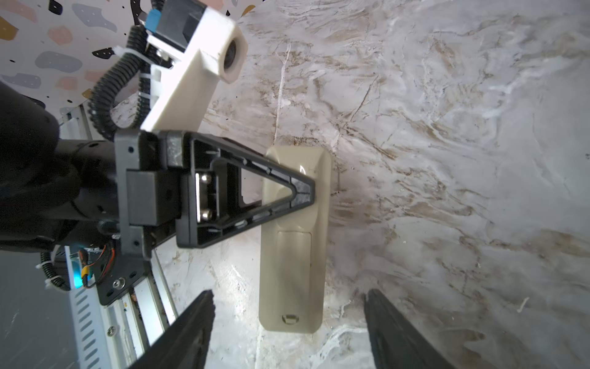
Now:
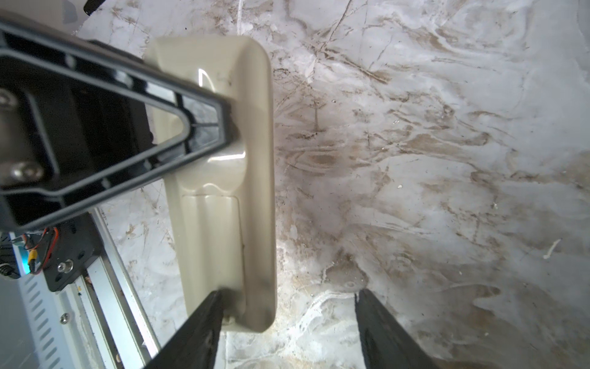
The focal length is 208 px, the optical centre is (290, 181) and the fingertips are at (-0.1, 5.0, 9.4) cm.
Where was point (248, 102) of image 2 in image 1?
[322, 180]
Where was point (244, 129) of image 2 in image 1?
[318, 195]
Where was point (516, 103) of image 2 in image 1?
[492, 186]
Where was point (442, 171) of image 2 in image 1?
[437, 233]
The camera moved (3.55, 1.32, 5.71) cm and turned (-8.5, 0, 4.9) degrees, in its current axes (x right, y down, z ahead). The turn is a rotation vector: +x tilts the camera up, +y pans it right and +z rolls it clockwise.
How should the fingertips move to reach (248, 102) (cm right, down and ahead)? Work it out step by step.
In image 1: (322, 180)
Lens distortion: small
Without the rotation = (322, 180) rotated by (8.5, 0, -4.9) degrees = (321, 146)
Shift in x = 321 − 248 = 73 px
Pixels from centre = 321 − 290 = 31 px
Depth = (focal length × move right − pixels from centre × move ahead) / shift = (208 × 3.55 − 31 × 5.71) / 73 = (738.4 − 177.01) / 73 = 561.39 / 73 = 7.7 cm
Right of the camera ≈ -1.5 cm
Down from the camera ≈ -2.7 cm
Offset = (right, down, depth) − fingertips = (-1.5, -2.7, 7.7) − (-0.1, 5.0, 9.4) = (-1.4, -7.7, -1.7) cm
Between the fingers? no
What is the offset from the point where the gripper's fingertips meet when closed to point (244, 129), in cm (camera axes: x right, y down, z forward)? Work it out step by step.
In image 1: (318, 195)
Lens distortion: small
Without the rotation = (318, 195) rotated by (8.5, 0, -4.9) degrees = (318, 162)
Shift in x = 318 − 244 = 74 px
Pixels from centre = 318 − 290 = 28 px
Depth = (focal length × move right − pixels from centre × move ahead) / shift = (208 × 3.55 − 28 × 5.71) / 74 = (738.4 − 159.88) / 74 = 578.52 / 74 = 7.8 cm
Right of the camera ≈ -1.7 cm
Down from the camera ≈ -1.8 cm
Offset = (right, down, depth) − fingertips = (-1.7, -1.8, 7.8) − (-0.1, 5.0, 9.4) = (-1.6, -6.8, -1.6) cm
Between the fingers? no
